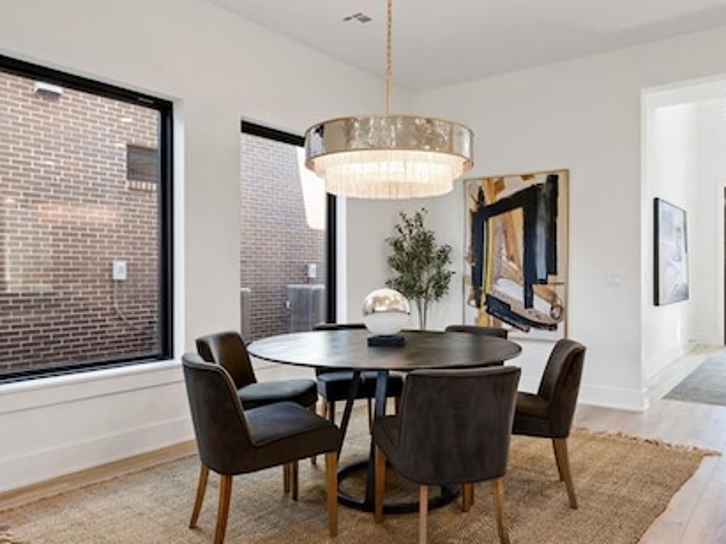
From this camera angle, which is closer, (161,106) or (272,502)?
(272,502)

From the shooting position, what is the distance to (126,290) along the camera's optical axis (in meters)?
3.72

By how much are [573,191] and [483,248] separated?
100cm

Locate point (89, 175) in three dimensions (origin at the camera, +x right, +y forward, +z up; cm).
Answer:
(-169, 357, 59)

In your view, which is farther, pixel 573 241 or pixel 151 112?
pixel 573 241

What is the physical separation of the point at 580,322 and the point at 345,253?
2.22 meters

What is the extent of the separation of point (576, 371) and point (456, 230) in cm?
315

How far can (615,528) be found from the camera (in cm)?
241

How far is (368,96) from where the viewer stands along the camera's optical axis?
5.45m

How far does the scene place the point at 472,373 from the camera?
2.01m

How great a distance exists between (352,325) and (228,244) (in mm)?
1083

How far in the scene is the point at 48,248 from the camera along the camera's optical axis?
3.37m

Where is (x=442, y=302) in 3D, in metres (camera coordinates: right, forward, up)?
(0.84, 5.76, -0.33)

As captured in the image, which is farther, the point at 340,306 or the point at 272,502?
the point at 340,306

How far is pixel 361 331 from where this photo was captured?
372cm

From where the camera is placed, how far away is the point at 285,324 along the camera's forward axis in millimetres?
4736

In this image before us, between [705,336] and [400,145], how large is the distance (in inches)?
301

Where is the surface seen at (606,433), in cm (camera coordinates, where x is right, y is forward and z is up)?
(175, 387, -116)

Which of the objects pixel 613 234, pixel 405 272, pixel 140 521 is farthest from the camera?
pixel 405 272

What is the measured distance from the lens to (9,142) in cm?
324

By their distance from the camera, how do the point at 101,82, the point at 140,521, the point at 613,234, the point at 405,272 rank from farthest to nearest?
the point at 405,272, the point at 613,234, the point at 101,82, the point at 140,521

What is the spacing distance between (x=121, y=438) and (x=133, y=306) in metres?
0.84

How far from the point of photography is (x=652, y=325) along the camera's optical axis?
570 centimetres
